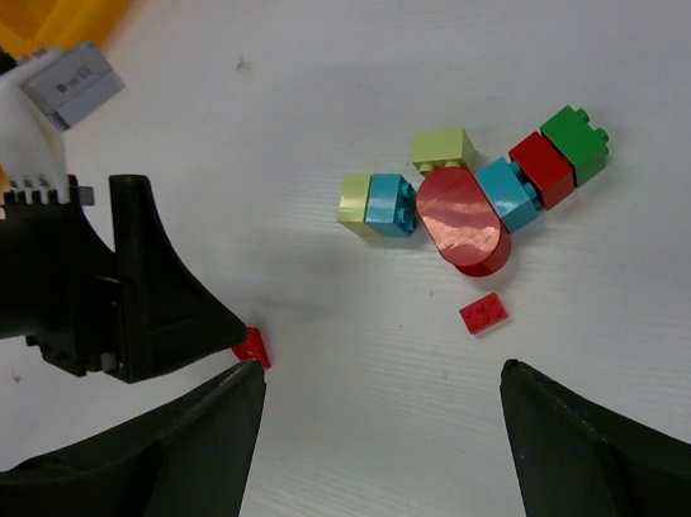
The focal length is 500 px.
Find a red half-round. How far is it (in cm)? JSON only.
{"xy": [467, 231], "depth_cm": 28.0}
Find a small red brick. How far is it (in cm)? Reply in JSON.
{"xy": [483, 313], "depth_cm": 29.4}
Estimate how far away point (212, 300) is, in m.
0.29
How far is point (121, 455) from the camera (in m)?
0.08
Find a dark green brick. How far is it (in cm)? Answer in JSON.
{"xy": [580, 142], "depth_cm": 26.3}
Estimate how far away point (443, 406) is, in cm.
30.2
